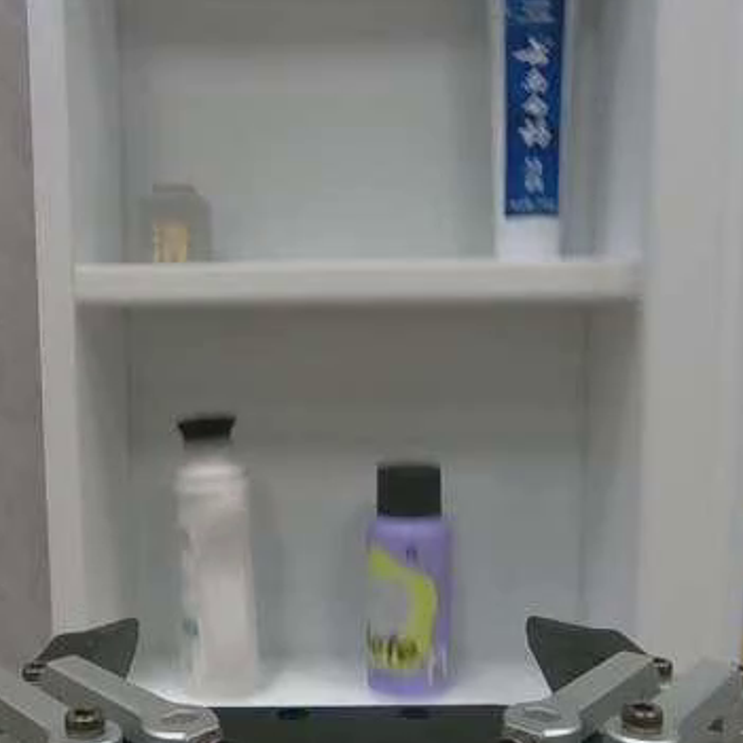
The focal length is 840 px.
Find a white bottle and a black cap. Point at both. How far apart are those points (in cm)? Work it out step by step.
White bottle: at (219, 642), depth ~ 43.2 cm
Black cap: at (407, 485), depth ~ 42.7 cm
Offset in the image plane ~ 12.7 cm
Depth offset = 43.2 - 42.7 = 0.5 cm
Straight-line distance = sqrt(offset in the image plane**2 + depth offset**2) = sqrt(12.7**2 + 0.5**2) = 12.7 cm
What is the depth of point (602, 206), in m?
0.41
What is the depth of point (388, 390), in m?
0.49
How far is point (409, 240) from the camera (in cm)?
47.2
